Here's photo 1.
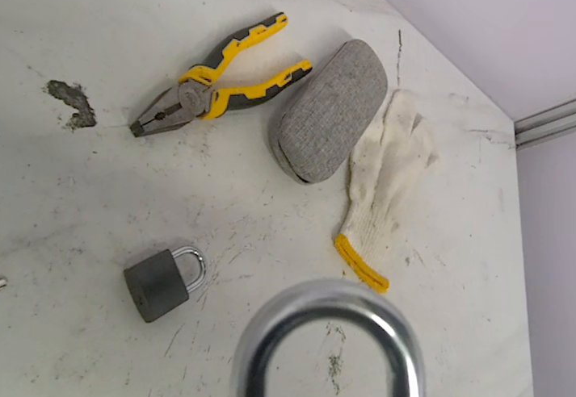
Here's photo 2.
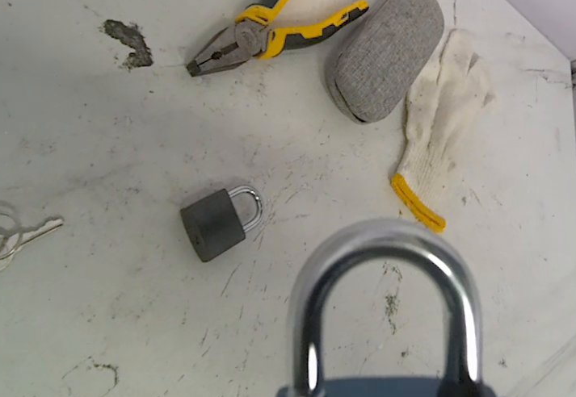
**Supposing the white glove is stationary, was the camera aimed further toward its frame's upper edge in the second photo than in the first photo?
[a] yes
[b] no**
[b]

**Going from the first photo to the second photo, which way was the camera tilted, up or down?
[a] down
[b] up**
[a]

